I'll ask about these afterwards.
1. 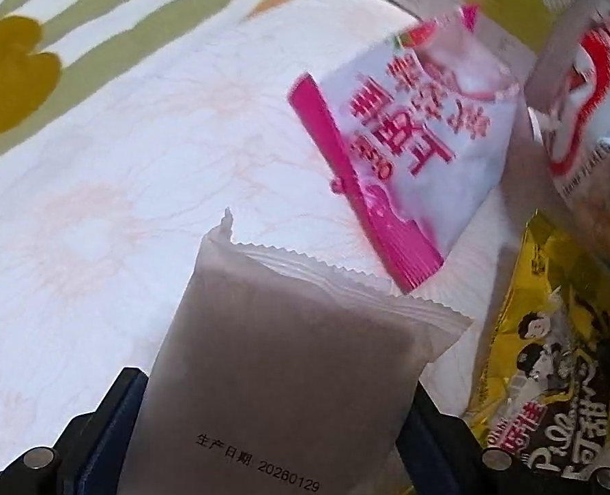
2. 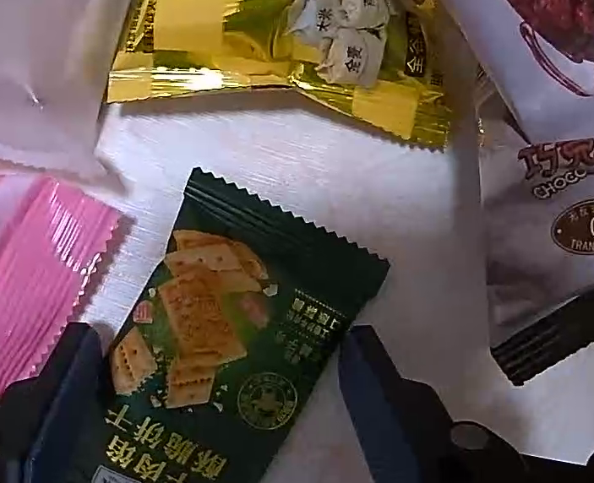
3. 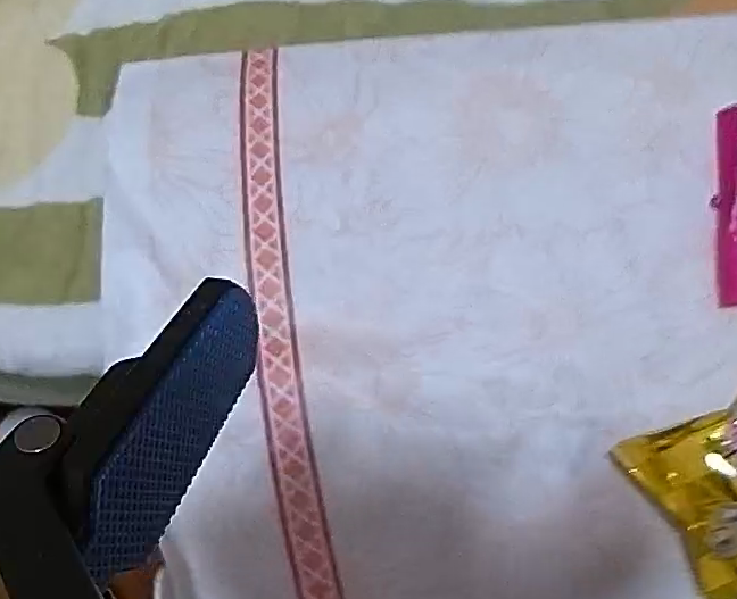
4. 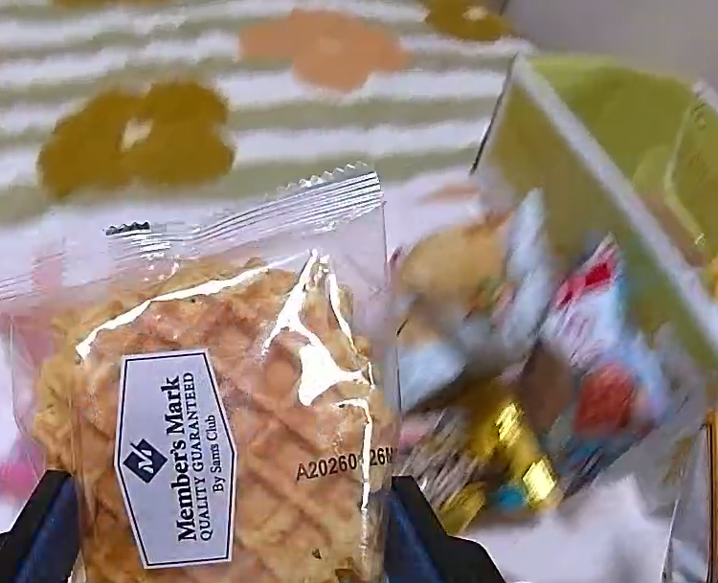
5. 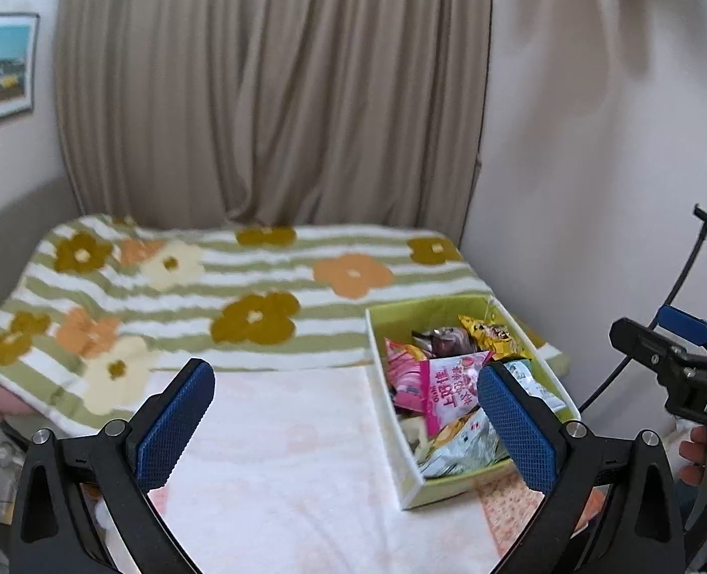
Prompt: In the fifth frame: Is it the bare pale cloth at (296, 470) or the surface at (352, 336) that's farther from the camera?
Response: The surface at (352, 336)

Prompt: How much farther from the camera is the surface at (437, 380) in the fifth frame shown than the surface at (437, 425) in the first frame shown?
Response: 328 mm

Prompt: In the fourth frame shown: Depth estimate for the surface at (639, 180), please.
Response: 566 mm

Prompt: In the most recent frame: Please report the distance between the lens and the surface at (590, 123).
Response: 693 mm

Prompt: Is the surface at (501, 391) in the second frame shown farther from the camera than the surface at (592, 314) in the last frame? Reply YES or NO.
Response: NO

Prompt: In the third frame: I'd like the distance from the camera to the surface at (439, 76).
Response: 325 mm

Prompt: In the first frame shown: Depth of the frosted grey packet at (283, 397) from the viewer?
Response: 94 mm

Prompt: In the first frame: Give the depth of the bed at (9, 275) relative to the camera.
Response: 147 mm

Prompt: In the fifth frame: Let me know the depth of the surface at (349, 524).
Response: 327 mm

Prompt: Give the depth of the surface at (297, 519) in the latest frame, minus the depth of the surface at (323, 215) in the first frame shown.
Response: 153 mm

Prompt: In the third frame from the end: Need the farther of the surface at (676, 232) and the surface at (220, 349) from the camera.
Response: The surface at (676, 232)

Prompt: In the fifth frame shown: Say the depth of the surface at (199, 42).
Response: 882 mm

